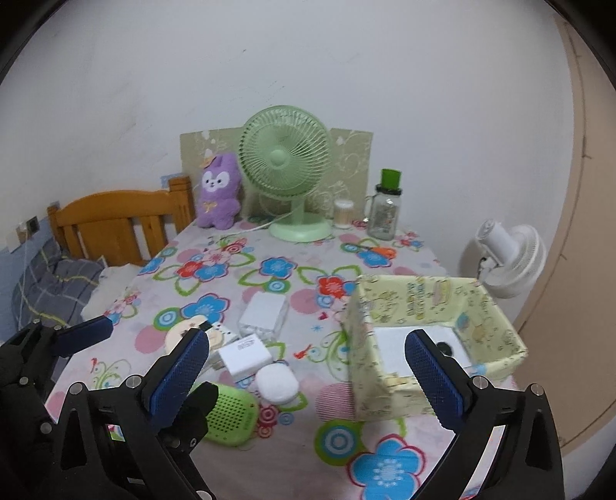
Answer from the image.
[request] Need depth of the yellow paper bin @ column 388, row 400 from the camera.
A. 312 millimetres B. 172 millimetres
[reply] B
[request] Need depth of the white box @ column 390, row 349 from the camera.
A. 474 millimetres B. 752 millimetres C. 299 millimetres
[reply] C
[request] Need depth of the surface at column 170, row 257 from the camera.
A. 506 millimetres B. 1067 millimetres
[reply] A
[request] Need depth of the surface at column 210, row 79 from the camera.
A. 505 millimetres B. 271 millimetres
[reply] A
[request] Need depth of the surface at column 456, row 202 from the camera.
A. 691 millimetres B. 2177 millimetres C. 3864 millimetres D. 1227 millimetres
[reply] A
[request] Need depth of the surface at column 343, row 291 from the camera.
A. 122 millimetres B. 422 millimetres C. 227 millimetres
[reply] B
